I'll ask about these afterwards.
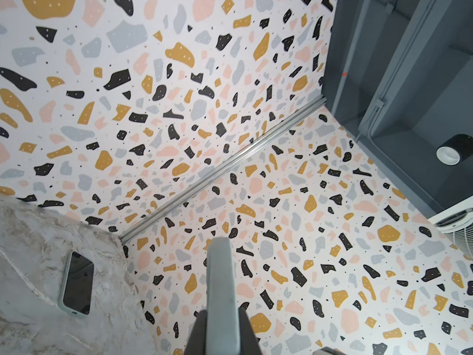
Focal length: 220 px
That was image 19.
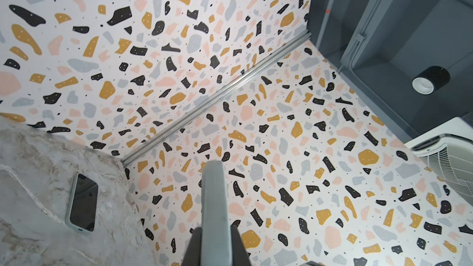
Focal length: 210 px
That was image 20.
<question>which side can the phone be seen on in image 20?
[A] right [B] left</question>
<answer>B</answer>
